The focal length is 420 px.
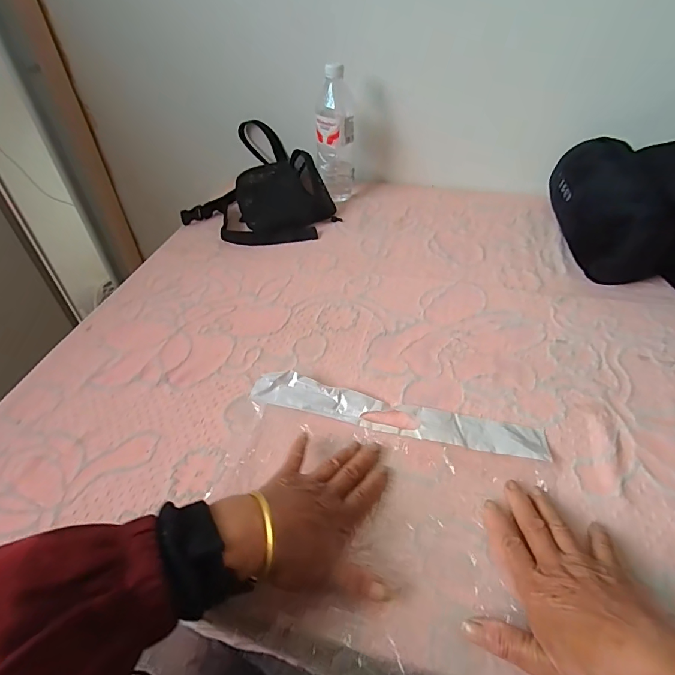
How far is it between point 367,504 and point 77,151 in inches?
42.24

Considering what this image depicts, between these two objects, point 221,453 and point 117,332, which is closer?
point 221,453

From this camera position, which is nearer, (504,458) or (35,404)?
(504,458)

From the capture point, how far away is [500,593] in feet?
1.069

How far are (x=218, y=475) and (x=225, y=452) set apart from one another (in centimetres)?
2.5

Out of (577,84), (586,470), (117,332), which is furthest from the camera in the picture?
(577,84)

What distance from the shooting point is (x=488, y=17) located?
897 millimetres

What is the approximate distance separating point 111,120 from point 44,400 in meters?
0.764

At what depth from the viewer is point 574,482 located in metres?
0.392

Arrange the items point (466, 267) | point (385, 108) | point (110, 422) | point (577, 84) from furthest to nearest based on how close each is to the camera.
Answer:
point (577, 84) → point (385, 108) → point (466, 267) → point (110, 422)

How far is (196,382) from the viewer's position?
49.4 cm

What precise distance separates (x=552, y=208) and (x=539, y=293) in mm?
229

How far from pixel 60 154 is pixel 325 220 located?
0.789m

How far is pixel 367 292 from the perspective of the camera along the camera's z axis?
61.0cm

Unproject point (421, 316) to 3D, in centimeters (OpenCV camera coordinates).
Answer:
(11.3, -2.9, 56.9)

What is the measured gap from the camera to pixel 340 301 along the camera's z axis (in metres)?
0.595

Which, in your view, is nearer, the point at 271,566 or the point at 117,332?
the point at 271,566

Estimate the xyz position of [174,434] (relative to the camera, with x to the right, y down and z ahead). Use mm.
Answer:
(-172, 102, 442)

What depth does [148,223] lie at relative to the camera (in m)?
1.092

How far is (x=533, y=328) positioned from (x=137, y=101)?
96.7 centimetres

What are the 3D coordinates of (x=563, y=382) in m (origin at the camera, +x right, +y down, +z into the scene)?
(0.258, 0.051, 0.480)

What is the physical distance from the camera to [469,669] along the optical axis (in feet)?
0.971

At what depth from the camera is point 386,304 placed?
587 mm
